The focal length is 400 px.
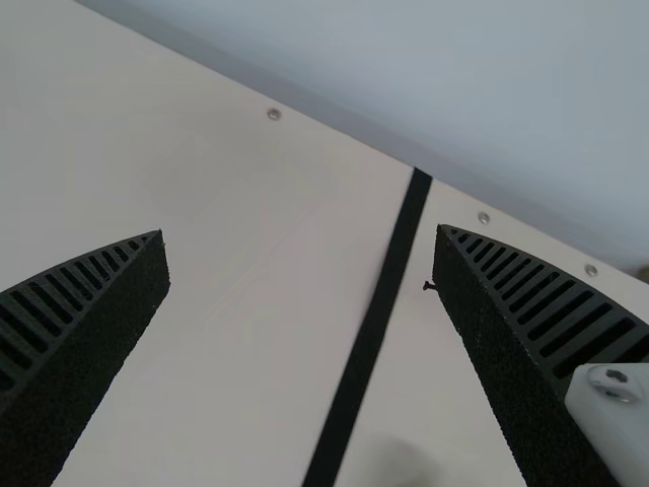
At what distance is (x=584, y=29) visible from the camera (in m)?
0.311

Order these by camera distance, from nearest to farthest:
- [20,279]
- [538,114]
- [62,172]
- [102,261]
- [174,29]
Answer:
[102,261]
[20,279]
[62,172]
[538,114]
[174,29]

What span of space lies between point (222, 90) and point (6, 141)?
0.659 feet

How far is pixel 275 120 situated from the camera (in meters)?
0.424

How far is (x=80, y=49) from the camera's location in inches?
15.78

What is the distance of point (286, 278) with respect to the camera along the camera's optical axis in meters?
0.360

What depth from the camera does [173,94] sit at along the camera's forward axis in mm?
406

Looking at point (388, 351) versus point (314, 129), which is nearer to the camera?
point (388, 351)

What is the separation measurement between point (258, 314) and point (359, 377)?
0.338 ft

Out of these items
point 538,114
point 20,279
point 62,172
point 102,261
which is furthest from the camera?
point 538,114

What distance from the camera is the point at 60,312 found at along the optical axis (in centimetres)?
8.2

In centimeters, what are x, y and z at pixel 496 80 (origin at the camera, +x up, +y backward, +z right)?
(15.2, -37.1, 16.0)

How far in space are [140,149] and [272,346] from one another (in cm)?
22.2

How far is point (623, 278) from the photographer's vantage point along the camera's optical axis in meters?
0.456

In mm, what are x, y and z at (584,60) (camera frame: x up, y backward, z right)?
(152, -329, 216)

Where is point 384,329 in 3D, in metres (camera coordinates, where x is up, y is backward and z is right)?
(-0.078, -0.364, 0.054)

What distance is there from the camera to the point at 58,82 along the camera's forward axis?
14.98 inches

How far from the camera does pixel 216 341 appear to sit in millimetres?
327

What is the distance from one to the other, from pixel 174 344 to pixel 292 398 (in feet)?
0.342

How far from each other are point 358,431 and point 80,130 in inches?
14.43

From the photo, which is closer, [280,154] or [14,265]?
[14,265]

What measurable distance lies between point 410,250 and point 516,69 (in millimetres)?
191
